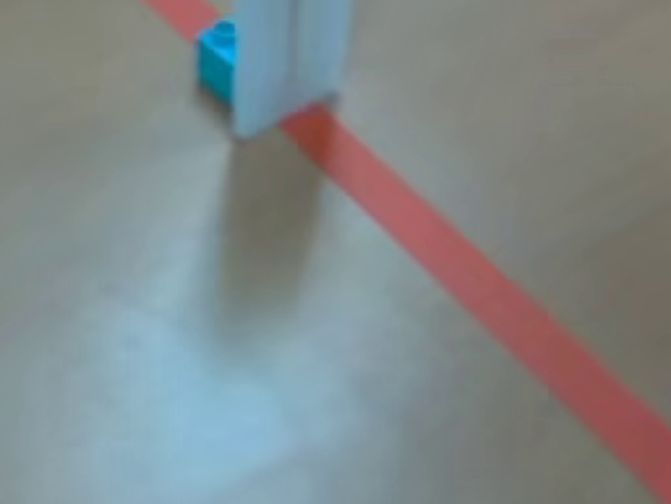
The camera sees the surface at (646, 424) at a depth of 30 cm.
The camera sees the surface at (549, 319) at a depth of 32 cm.
The camera sees the surface at (646, 63) at a depth of 39 cm.
